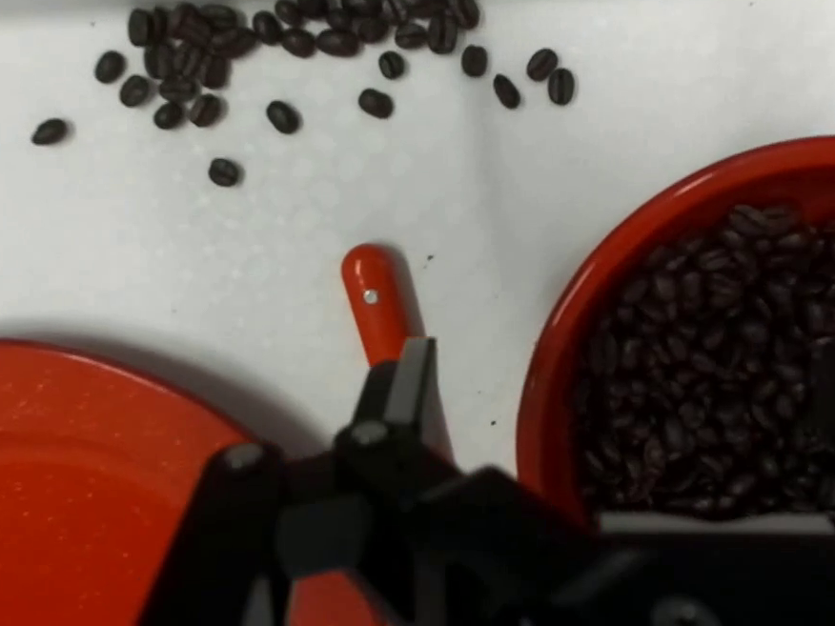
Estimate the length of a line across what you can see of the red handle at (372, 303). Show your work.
Physical size ≈ 1.6 cm
Edges: (352, 309), (400, 297)
Apparent size = √((400 − 352)² + (309 − 297)²) = 49 px
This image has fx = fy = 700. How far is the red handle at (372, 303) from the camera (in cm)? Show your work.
Distance from the camera = focal length × physical size ÷ apparent size = 700 × 1.6 ÷ 49 = 22.9 cm
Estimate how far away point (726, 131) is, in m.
0.225
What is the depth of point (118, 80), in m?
0.229
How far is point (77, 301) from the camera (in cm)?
24.1
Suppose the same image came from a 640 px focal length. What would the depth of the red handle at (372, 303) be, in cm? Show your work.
Distance from the camera = focal length × physical size ÷ apparent size = 640 × 1.6 ÷ 49 = 20.9 cm
